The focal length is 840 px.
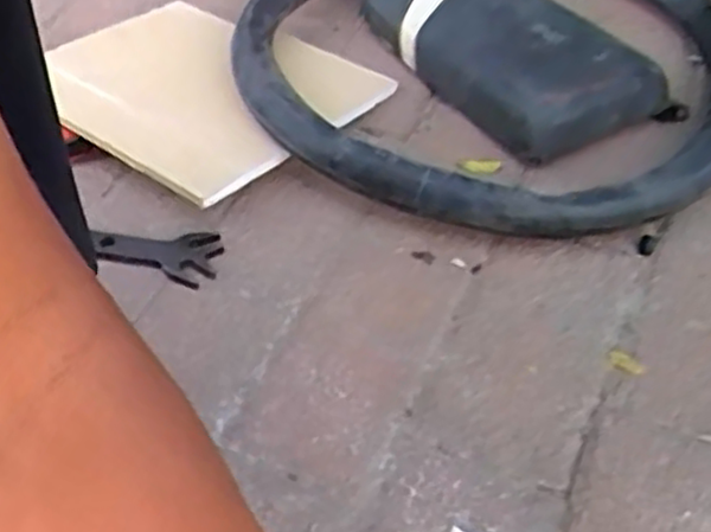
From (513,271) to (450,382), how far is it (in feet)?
0.36

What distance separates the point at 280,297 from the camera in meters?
0.59

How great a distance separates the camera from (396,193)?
600 mm

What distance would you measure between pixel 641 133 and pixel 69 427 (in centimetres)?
60.9

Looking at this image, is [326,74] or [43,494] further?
[326,74]

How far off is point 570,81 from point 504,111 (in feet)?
0.20

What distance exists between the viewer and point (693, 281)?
59.0 centimetres

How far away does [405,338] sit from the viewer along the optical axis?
0.56m

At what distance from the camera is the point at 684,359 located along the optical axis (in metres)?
0.54

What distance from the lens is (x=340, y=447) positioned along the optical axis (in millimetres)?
503

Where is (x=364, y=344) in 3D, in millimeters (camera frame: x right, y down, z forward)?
(5, 52, 553)

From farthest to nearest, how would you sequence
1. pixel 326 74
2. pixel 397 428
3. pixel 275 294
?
pixel 326 74 > pixel 275 294 > pixel 397 428

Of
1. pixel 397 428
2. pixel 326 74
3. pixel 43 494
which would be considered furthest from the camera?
pixel 326 74

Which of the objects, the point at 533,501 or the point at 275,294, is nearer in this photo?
the point at 533,501

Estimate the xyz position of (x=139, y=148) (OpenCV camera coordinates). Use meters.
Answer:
(-0.168, -0.091, 0.639)

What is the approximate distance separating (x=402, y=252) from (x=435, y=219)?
0.03m

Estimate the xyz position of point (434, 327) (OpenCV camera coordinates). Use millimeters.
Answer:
(52, 42, 568)

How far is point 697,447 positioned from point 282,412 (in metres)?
0.24

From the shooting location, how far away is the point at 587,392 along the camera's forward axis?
53.0cm

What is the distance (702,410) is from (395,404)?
0.18m

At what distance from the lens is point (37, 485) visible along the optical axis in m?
0.19

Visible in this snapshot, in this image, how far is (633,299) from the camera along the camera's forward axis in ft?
1.90

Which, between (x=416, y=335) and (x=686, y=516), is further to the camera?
(x=416, y=335)
